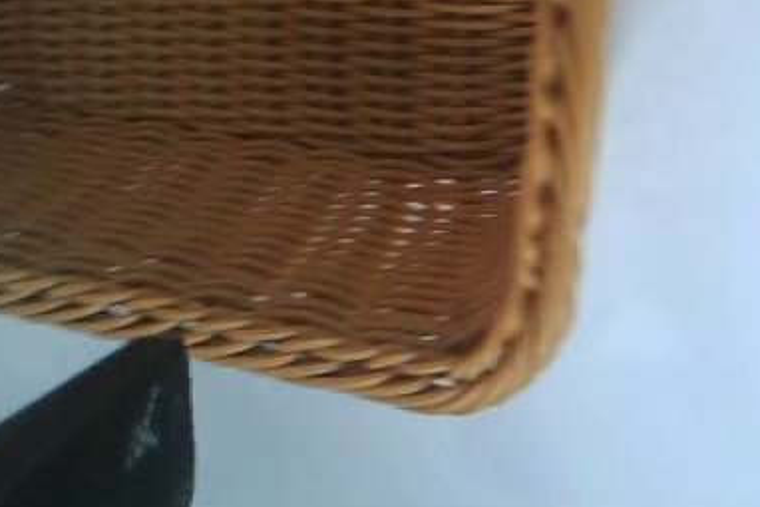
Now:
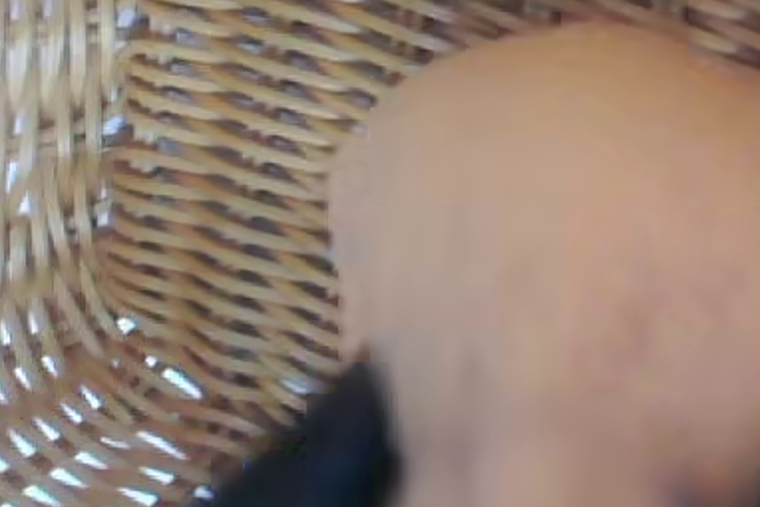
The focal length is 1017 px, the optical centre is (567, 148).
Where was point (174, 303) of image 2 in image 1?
[19, 60]
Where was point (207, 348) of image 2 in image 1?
[40, 80]
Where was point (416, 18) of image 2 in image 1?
out of view
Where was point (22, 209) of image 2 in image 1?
out of view
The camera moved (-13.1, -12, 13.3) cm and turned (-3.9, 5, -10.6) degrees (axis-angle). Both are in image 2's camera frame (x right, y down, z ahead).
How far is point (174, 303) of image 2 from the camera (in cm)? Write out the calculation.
Match in image 1: (19, 60)
Lens distortion: small
With the camera's turn undone = (19, 60) rotated by (3.9, -5, 10.6) degrees = (-74, -131)
Disparity in y = -131 − 303 = -434 px
Pixels from centre = -131 − 148 = -279 px
Depth = (focal length × move down − pixels from centre × move ahead) ÷ disparity = (1017 × (-12) − (-279) × 13.3) ÷ (-434) = (-12204 − (-3710.7)) ÷ (-434) = -8493.3 ÷ (-434) = 19.6 cm
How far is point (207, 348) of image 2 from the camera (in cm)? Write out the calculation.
Match in image 1: (40, 80)
Lens distortion: small
With the camera's turn undone = (40, 80) rotated by (3.9, -5, 10.6) degrees = (-54, -105)
Disparity in y = -105 − 348 = -453 px
Pixels from centre = -105 − 148 = -253 px
Depth = (focal length × move down − pixels from centre × move ahead) ÷ disparity = (1017 × (-12) − (-253) × 13.3) ÷ (-453) = (-12204 − (-3364.9)) ÷ (-453) = -8839.1 ÷ (-453) = 19.5 cm
